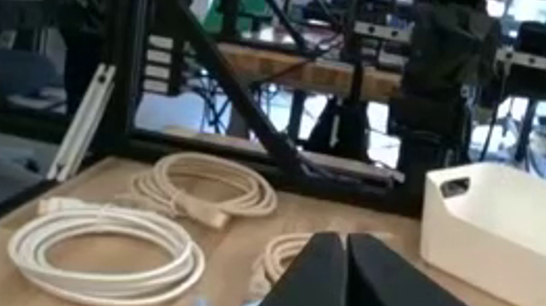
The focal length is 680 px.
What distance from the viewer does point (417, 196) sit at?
2.468ft

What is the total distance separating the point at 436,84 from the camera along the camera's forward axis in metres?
0.709

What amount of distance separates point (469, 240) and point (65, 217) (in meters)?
0.356

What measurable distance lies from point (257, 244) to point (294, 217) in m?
0.085

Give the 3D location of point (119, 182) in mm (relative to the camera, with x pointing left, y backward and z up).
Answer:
(163, -728, -31)

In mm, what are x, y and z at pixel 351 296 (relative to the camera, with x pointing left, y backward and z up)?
(-10, -88, -19)

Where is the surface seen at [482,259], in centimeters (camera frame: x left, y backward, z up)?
(-18.5, -59.2, -9.4)

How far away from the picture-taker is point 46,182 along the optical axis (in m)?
0.701

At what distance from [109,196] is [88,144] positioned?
10.1 centimetres

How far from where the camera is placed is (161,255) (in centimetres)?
57.8

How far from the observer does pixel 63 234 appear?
578 millimetres

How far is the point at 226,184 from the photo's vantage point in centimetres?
76.2

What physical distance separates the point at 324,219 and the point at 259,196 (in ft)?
0.250

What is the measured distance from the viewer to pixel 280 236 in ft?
2.139

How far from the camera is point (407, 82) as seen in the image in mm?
746

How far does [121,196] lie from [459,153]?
1.219 feet

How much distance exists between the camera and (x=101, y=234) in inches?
23.52
